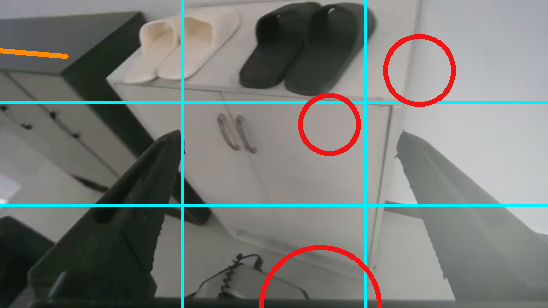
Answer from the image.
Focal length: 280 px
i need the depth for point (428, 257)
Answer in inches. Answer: roughly 35.5 inches
